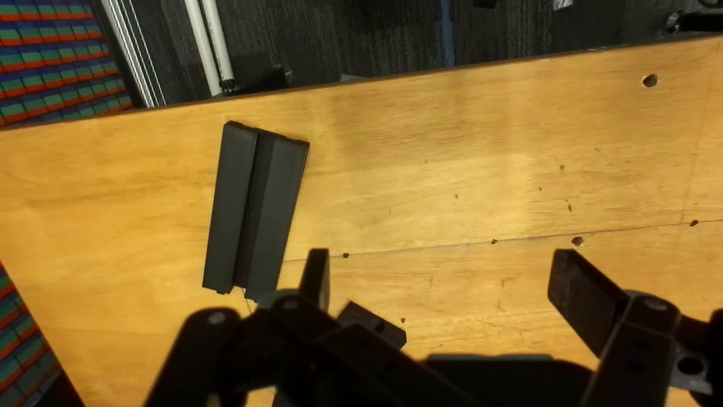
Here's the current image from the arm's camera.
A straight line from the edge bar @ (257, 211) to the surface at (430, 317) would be 0.188 m long.
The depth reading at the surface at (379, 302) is 0.386 m.
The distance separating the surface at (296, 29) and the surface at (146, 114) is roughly 0.842 m.
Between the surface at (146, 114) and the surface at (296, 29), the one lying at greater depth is the surface at (296, 29).
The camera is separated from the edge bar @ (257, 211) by 0.336 m.
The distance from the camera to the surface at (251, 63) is 1.108 m.
